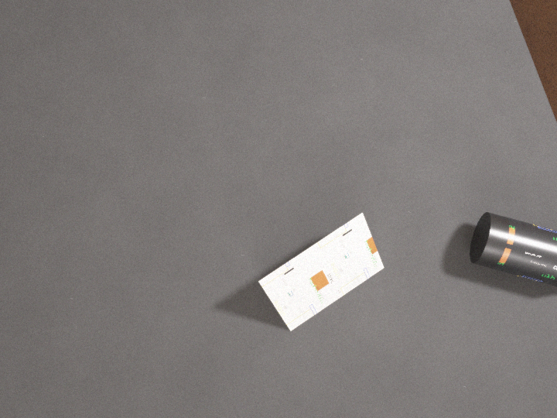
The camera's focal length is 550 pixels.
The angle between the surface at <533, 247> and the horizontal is 4°.
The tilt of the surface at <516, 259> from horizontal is 39°.
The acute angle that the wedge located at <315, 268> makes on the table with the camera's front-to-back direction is 61°.
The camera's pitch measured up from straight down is 12°.
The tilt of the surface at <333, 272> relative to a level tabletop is 50°.
